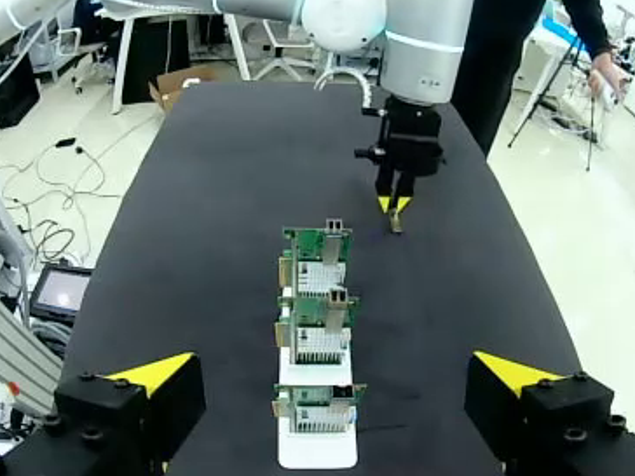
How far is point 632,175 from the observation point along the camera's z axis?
216.9cm

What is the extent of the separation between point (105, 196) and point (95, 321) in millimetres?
1511

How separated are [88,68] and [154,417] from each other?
3.835 metres

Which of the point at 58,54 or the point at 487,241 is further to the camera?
the point at 58,54

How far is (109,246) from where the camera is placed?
506mm

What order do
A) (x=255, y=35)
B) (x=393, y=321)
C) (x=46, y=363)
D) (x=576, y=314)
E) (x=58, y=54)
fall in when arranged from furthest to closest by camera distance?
(x=58, y=54)
(x=255, y=35)
(x=576, y=314)
(x=46, y=363)
(x=393, y=321)

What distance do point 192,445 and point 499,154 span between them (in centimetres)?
235.3

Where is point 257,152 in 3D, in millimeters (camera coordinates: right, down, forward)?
(-112, -157, 665)

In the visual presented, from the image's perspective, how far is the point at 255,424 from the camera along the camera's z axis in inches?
13.88

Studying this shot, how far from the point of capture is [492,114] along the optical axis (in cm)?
102.3

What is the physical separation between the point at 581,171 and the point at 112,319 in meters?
2.771

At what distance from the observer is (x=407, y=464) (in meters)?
0.322

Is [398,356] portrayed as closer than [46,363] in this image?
Yes

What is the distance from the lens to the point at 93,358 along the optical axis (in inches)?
15.25

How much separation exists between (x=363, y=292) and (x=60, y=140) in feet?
8.203

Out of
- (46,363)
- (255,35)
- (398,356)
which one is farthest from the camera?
(255,35)

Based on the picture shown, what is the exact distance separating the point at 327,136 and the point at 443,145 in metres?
0.238

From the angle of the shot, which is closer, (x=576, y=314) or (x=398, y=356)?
(x=398, y=356)

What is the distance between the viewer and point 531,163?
2099 millimetres

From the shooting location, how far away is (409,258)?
0.508m

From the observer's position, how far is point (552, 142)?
2.317 meters

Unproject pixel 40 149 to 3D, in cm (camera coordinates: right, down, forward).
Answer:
(-190.4, -58.7, 194.5)

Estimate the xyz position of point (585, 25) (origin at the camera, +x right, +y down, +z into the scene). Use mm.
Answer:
(657, -537, 624)
